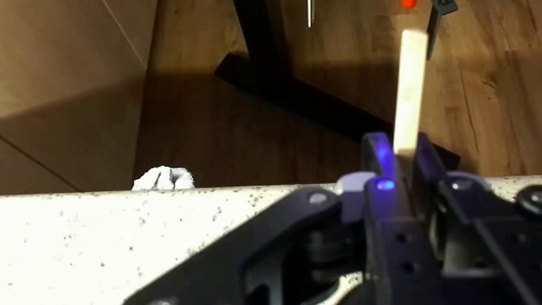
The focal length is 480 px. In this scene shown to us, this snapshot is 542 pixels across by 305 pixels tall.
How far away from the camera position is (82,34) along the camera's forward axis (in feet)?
3.10

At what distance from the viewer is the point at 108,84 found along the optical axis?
3.478 ft

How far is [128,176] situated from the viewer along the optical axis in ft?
3.76

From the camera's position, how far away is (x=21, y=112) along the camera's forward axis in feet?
2.48

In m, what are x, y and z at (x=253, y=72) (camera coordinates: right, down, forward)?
(-0.047, -0.218, 1.304)

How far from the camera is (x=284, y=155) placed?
1257 mm

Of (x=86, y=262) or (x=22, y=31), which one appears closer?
(x=86, y=262)

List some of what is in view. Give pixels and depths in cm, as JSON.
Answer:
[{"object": "chopstick", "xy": [410, 92], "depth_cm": 14.3}]

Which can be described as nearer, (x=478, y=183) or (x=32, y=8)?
(x=478, y=183)

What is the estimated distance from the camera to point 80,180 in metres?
0.93

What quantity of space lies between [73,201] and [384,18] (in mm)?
1230

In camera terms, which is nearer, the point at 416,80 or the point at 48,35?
the point at 416,80

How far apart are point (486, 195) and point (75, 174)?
2.925 ft

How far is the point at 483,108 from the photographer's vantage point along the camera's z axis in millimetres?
1248

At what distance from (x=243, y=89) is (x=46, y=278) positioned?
1.02 meters

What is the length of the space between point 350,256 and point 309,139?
114.9 cm

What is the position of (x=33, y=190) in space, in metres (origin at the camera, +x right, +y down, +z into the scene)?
(-0.363, 0.057, 0.785)

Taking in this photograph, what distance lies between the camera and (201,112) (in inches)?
52.12
